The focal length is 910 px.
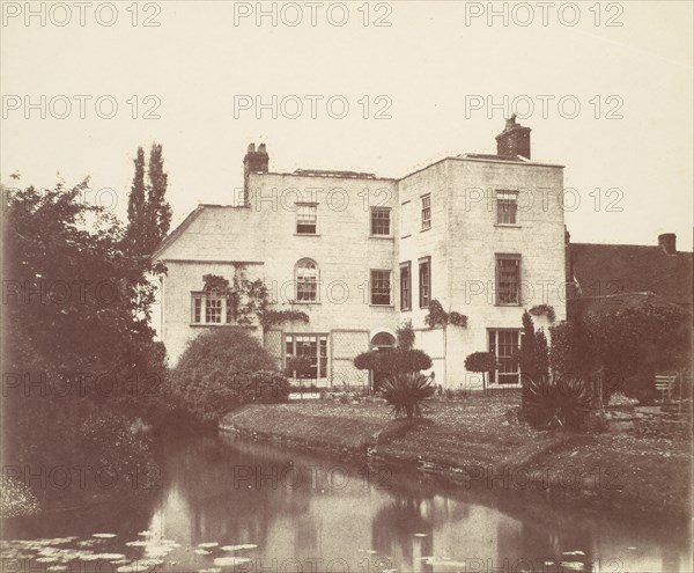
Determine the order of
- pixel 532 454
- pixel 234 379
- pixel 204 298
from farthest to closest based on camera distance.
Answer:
pixel 204 298
pixel 234 379
pixel 532 454

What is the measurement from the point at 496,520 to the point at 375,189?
1111 inches

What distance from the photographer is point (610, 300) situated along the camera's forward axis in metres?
34.5

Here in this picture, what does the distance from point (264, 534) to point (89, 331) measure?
439cm

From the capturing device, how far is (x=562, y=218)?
35.0 metres

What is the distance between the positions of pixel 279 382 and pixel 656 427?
16.8 meters

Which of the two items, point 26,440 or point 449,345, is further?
point 449,345

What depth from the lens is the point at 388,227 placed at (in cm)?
3838

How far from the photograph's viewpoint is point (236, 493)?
13305 millimetres

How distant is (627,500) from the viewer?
11.9m

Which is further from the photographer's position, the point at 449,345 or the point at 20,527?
the point at 449,345

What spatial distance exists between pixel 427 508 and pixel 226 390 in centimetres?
1789

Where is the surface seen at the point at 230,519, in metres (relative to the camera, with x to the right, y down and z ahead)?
(-1.40, 2.81, 10.95)

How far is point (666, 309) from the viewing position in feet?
65.3

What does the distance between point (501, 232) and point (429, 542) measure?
2553cm

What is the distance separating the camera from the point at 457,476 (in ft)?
50.3

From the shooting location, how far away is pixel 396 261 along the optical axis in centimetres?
3844

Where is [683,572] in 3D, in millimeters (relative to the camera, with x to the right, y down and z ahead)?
(3031, 2577, 8180)

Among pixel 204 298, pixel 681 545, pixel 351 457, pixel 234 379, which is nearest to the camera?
pixel 681 545

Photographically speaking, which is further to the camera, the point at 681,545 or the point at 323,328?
the point at 323,328

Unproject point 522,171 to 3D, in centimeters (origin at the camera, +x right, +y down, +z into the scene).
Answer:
(667, -436, 3453)

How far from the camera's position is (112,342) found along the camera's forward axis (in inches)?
512

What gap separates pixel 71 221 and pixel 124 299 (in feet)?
4.69
